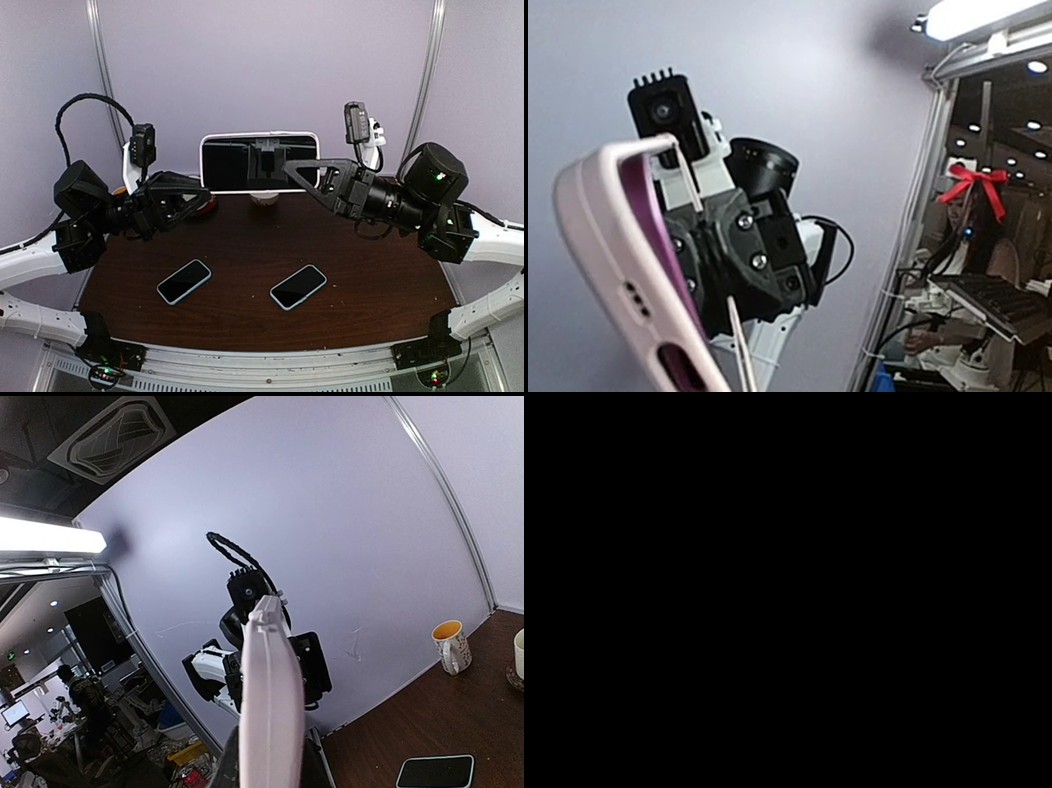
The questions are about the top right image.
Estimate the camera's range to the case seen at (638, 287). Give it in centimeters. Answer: 6.9 cm
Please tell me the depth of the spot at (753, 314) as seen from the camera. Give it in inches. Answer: 9.2 in
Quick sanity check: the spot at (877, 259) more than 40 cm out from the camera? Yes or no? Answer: yes
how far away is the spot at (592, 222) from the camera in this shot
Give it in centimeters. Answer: 6.7 cm
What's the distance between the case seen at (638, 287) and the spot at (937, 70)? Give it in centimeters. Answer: 78.9 cm
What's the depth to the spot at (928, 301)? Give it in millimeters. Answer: 829 mm
